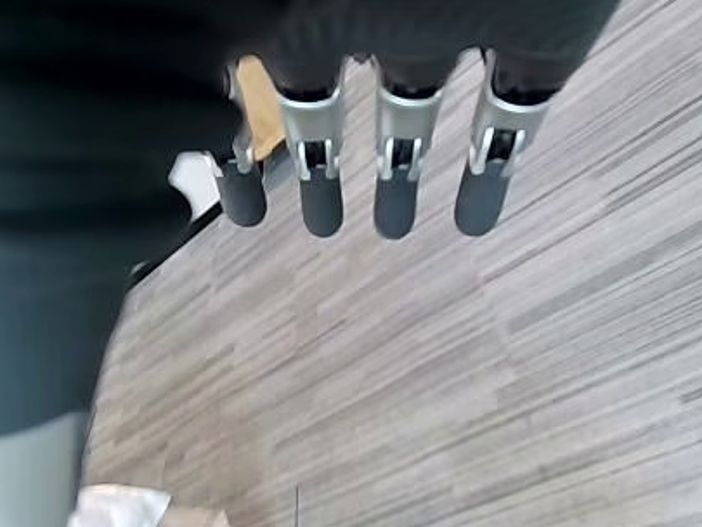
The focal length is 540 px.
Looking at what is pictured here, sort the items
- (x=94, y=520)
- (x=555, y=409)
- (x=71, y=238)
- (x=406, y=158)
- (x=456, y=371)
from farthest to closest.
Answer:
(x=456, y=371)
(x=555, y=409)
(x=94, y=520)
(x=406, y=158)
(x=71, y=238)

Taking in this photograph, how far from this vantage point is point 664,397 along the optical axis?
612mm

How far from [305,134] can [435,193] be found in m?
0.930

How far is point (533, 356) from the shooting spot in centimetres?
74.0

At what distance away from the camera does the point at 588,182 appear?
82.6 centimetres

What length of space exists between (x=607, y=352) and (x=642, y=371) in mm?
47

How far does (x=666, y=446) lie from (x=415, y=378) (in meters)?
0.355

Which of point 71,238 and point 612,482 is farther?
point 612,482

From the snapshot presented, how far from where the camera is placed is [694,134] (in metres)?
0.754

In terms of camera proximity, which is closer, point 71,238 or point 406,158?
point 71,238

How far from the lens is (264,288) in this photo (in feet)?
4.187

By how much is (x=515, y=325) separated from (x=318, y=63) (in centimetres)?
73.7

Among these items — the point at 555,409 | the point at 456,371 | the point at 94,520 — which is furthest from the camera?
the point at 456,371

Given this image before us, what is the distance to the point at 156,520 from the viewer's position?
1.946 feet

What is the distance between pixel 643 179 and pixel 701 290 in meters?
0.190

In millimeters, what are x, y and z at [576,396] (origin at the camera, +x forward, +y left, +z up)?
(676, -278, -165)

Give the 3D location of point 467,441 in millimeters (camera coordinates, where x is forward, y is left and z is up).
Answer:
(734, -159, -243)

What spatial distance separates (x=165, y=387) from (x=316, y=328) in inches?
20.29

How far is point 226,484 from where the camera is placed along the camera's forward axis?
1.002 m

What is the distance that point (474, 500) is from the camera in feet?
2.245

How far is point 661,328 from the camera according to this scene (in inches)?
25.71

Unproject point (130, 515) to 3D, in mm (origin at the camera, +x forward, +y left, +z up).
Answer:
(569, 240, -275)

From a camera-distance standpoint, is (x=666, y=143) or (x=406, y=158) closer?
(x=406, y=158)
